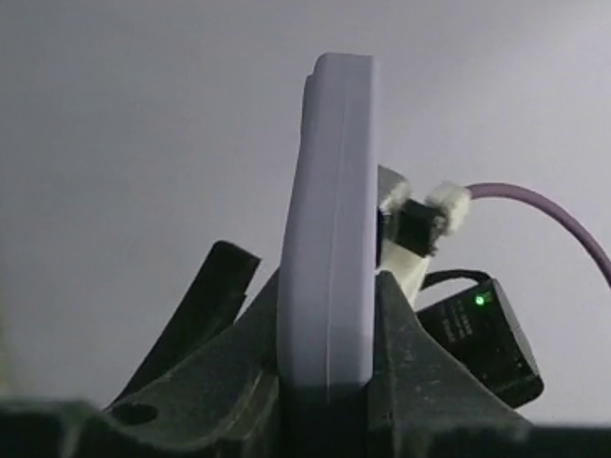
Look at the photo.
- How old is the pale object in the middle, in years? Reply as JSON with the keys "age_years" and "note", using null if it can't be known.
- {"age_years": null, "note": "The object's age can't be told from the photo."}
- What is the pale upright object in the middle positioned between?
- The dark gripper jaws
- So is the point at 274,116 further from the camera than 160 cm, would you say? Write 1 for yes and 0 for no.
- 0
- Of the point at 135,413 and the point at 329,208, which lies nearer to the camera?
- The point at 135,413
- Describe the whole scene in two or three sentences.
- A tall, smooth, pale lilac-grey object is held upright between the dark jaws of a gripper. Behind it are a black device with a small green light, a white connector and a curving purplish cable. The background is a plain, dim grey surface.
